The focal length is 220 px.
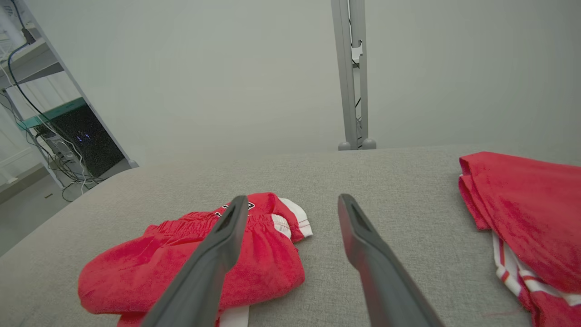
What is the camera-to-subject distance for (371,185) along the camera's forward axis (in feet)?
0.985

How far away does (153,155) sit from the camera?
3.168ft

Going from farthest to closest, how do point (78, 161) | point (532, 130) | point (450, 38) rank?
point (78, 161), point (532, 130), point (450, 38)

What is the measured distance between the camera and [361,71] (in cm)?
57.8

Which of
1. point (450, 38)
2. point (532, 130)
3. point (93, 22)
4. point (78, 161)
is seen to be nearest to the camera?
point (450, 38)

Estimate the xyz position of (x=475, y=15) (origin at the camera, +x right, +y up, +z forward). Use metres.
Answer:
(0.389, 0.350, 0.449)

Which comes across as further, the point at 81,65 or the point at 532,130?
the point at 81,65

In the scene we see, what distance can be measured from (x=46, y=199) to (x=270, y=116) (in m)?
1.770

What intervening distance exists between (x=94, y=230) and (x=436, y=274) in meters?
0.483

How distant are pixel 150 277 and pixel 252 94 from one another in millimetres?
615

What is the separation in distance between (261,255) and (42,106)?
265.3 cm

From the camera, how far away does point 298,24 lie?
54.7cm

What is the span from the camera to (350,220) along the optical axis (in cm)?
9.2

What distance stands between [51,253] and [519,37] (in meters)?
0.976

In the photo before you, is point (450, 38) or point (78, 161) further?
point (78, 161)

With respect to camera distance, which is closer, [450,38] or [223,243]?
[223,243]

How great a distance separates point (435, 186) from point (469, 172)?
0.039 m

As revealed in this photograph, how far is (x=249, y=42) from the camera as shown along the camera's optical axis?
59.9 cm

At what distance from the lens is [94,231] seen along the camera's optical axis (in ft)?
1.183

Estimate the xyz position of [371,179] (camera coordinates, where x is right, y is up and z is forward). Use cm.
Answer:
(11.3, 0.3, 31.1)

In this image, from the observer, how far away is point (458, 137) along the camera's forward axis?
0.603m

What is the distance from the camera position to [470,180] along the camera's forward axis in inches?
9.00

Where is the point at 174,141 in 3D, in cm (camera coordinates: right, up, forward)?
(-46.1, 15.7, 88.5)
